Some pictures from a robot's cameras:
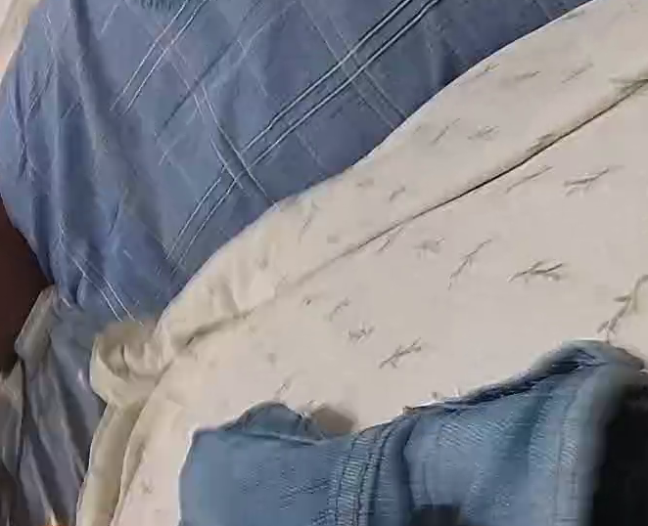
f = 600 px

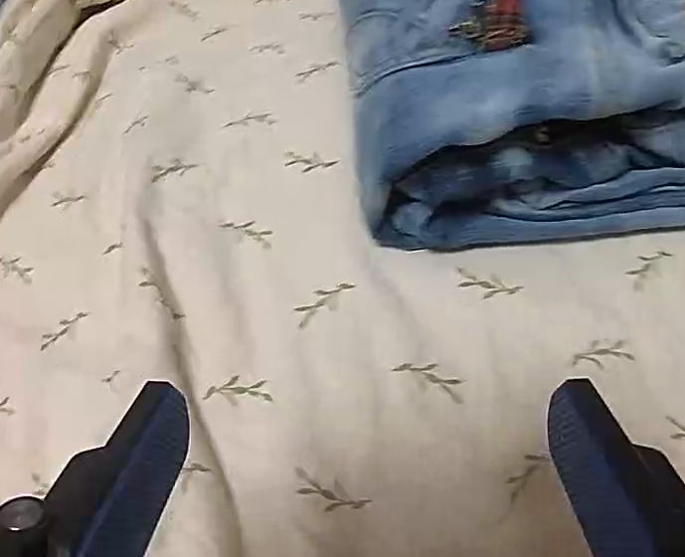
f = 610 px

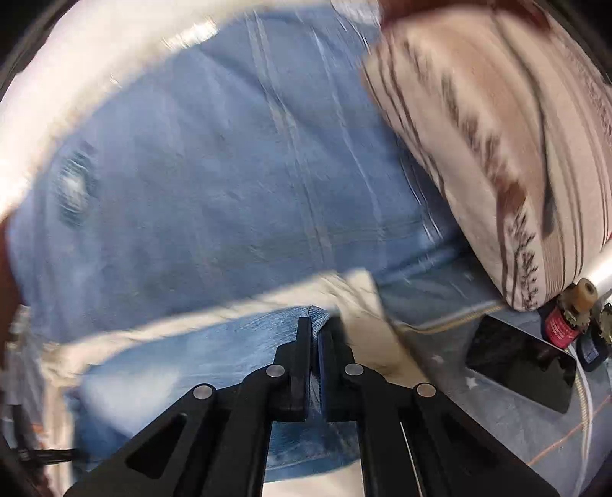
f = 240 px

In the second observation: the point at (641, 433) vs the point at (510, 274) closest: The point at (641, 433)
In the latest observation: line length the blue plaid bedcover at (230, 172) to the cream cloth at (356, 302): 8.7 in
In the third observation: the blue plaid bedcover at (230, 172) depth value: 10.5 in
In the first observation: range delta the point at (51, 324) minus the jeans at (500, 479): 27.6 in
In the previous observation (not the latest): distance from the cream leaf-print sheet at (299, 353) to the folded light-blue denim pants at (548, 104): 5.2 in
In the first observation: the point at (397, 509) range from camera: 5.3 in
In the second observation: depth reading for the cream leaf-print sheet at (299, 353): 8.9 in
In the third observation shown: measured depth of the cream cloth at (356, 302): 10.8 in
